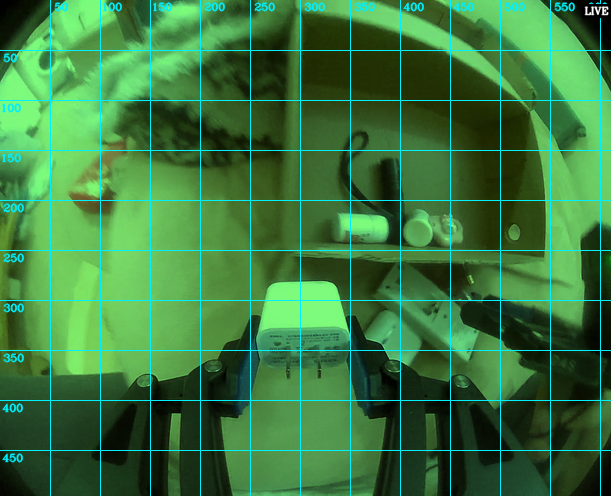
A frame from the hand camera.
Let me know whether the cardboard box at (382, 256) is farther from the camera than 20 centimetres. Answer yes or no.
no

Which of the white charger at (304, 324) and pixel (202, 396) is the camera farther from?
white charger at (304, 324)

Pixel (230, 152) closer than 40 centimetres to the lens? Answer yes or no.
yes

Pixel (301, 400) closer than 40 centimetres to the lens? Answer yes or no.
yes

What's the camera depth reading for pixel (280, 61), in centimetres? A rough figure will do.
17

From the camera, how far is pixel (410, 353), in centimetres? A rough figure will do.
18

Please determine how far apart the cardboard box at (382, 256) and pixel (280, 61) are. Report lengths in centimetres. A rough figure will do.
21

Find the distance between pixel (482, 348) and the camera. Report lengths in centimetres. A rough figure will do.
21

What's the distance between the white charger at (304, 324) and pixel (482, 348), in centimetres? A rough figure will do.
26

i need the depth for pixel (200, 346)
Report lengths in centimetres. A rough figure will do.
18

